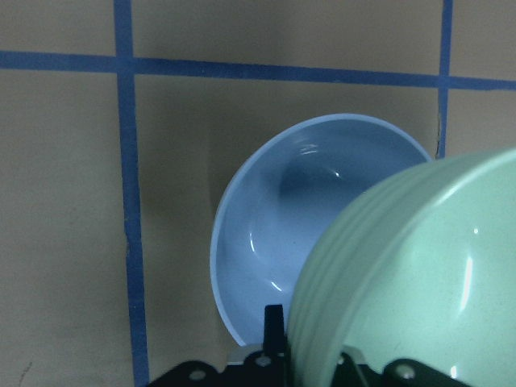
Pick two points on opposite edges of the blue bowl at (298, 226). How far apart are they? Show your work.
Physical span: about 12.8 cm
Edge pixels: (215, 300), (375, 117)
Span in pixels = sqrt((375 - 215)^2 + (300 - 117)^2) = 243 px
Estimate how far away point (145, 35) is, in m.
0.228
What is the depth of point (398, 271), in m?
0.171
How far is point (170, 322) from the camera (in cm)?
25.6
